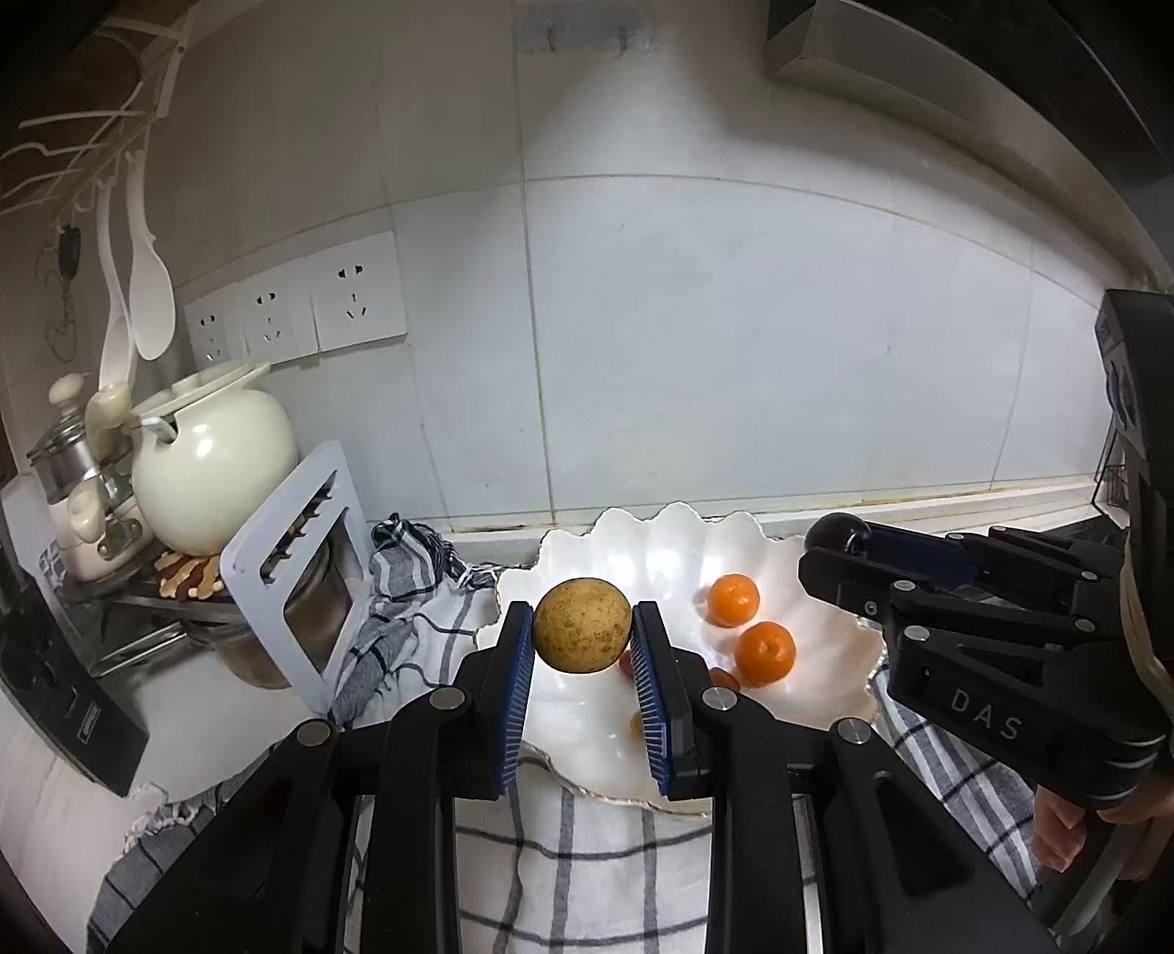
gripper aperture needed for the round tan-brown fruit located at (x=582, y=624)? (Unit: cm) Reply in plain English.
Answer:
A gripper closing on the round tan-brown fruit located at (x=582, y=624) needs an opening of about 2.5 cm.
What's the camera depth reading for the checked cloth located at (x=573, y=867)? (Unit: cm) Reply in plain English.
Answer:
The checked cloth located at (x=573, y=867) sits 20.0 cm from the camera.
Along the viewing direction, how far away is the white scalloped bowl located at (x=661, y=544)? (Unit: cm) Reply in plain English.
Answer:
Looking through the camera, the white scalloped bowl located at (x=661, y=544) is about 40.4 cm away.
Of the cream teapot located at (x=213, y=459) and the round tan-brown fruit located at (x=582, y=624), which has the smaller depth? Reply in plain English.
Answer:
In the depth comparison of the cream teapot located at (x=213, y=459) and the round tan-brown fruit located at (x=582, y=624), the closer one is the round tan-brown fruit.
